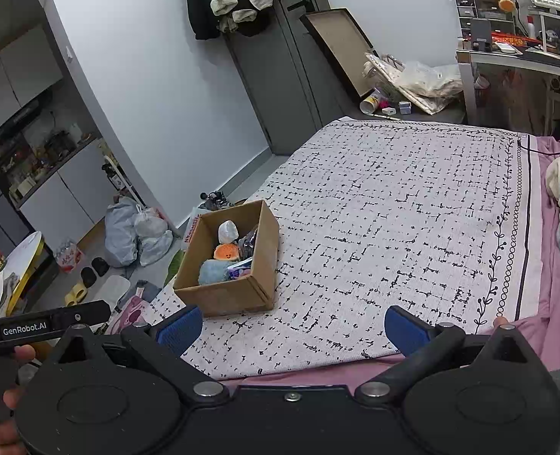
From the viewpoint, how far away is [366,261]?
44.3 cm

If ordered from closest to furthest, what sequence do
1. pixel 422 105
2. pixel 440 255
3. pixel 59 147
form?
pixel 440 255 → pixel 422 105 → pixel 59 147

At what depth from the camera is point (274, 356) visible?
371 millimetres

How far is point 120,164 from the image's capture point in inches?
54.81

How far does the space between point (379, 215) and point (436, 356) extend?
474mm

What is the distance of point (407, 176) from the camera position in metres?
0.57

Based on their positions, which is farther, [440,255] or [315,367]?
[440,255]

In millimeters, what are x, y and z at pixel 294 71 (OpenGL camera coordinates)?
(73, 868, -1414)

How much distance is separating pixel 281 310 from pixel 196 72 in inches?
59.03

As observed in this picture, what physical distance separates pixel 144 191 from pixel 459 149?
1.49 meters

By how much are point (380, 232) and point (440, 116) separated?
0.59m

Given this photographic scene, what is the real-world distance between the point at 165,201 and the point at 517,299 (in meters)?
1.55

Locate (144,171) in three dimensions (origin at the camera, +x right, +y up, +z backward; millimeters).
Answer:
(-707, 297, -1350)

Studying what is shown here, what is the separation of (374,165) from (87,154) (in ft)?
7.72

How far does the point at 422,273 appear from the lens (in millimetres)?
381

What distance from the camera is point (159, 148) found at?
4.549 feet

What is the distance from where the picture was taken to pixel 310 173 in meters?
0.72

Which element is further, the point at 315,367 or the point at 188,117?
the point at 188,117

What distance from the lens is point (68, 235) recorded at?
6.485 feet

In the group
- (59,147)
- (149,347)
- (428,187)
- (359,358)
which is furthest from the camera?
(59,147)

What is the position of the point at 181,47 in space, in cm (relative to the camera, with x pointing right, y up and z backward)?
(-55.9, 101.3, -129.7)

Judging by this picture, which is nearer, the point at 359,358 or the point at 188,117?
the point at 359,358

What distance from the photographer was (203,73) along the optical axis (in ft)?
4.77
